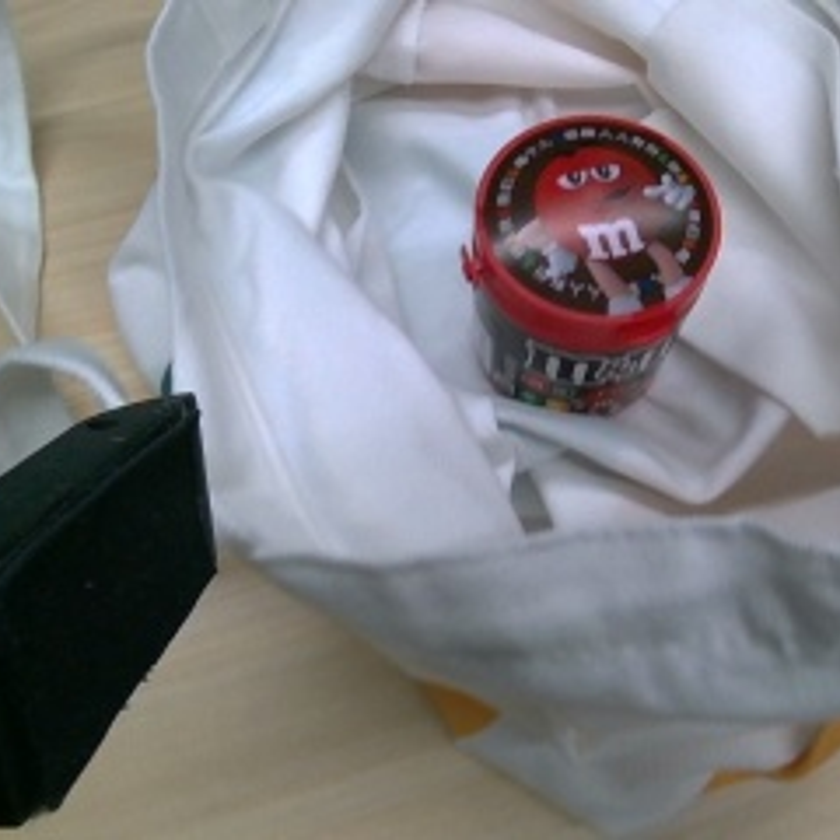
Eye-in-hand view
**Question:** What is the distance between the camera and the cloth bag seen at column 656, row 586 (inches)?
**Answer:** Looks like 5.5 in.

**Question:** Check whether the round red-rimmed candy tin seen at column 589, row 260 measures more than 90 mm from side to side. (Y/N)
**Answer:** N.

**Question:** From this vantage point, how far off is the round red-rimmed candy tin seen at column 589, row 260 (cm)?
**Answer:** Its depth is about 18.7 cm.

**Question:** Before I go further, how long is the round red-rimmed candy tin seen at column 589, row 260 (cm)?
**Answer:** Around 8.1 cm, longest side.

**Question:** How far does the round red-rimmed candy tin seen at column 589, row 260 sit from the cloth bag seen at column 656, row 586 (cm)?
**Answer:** 8.5 cm or so.

